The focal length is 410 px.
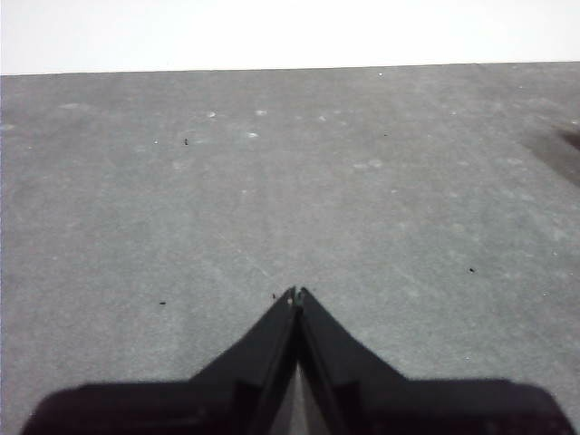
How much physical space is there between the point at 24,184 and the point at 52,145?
0.084 m

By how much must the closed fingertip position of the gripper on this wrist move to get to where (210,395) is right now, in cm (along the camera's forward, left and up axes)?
(-7.8, 1.1, 0.3)

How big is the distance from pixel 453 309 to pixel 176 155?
31.8 centimetres

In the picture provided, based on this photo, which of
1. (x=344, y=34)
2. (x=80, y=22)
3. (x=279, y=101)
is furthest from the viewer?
(x=344, y=34)

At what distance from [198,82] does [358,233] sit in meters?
0.443

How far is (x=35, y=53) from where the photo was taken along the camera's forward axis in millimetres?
646

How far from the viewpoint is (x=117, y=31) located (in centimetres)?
64.9

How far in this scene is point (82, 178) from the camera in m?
0.402

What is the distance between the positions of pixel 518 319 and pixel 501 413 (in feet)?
0.819

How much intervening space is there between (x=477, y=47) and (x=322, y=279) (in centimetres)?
68.3

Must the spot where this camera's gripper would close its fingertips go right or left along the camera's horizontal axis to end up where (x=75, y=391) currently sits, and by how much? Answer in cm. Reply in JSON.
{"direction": "left", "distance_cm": 3.0}

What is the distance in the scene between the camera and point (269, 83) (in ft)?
2.159

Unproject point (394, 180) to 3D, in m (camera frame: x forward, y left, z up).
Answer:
(0.413, -0.098, 0.038)

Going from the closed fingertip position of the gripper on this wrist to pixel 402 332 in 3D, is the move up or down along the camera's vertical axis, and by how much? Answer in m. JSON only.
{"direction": "down", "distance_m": 0.044}

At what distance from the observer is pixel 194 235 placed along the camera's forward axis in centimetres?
33.2

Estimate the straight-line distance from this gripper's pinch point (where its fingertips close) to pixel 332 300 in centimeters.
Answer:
14.9

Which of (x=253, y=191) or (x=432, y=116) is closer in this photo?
(x=253, y=191)

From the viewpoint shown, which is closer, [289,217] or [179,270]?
[179,270]

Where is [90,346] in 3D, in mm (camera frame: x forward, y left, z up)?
(242, 121, -75)

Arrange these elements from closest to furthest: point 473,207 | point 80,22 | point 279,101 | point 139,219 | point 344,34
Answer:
point 139,219 < point 473,207 < point 279,101 < point 80,22 < point 344,34

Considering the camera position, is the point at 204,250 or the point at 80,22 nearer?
the point at 204,250

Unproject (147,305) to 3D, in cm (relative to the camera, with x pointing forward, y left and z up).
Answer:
(26.9, 9.8, -5.7)

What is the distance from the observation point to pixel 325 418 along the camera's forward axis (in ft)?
0.267

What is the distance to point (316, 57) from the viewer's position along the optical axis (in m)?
0.730

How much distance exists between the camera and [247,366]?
8.3 cm

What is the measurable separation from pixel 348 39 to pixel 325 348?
723 mm

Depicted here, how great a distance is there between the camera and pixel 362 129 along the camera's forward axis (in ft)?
1.704
